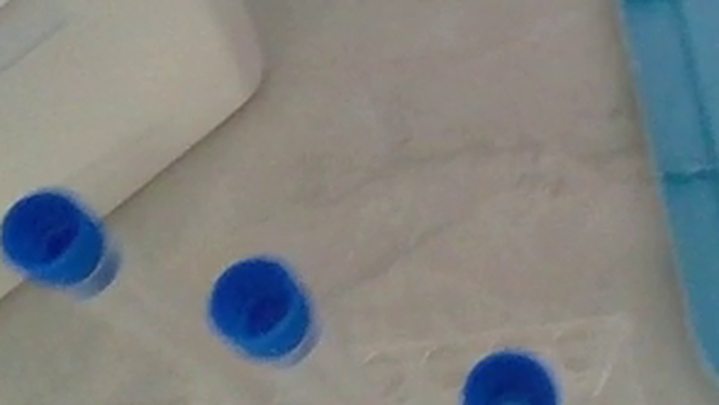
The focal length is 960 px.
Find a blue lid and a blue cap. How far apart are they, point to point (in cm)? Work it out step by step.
Blue lid: pixel (52, 235), depth ~ 16.5 cm
Blue cap: pixel (508, 391), depth ~ 15.3 cm
Difference in the image plane ~ 8.2 cm
Depth difference = 16.5 - 15.3 = 1.2 cm
Straight-line distance = sqrt(difference in the image plane**2 + depth difference**2) = sqrt(8.2**2 + 1.2**2) = 8.3 cm
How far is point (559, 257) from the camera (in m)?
0.325
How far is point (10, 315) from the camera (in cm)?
33.3
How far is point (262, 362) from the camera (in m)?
0.162
